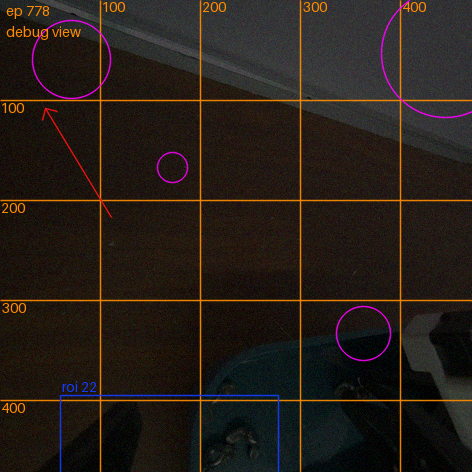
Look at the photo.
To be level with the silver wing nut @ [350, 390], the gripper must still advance 5.1 inches.
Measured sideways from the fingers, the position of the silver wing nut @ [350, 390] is 3.6 inches to the right.
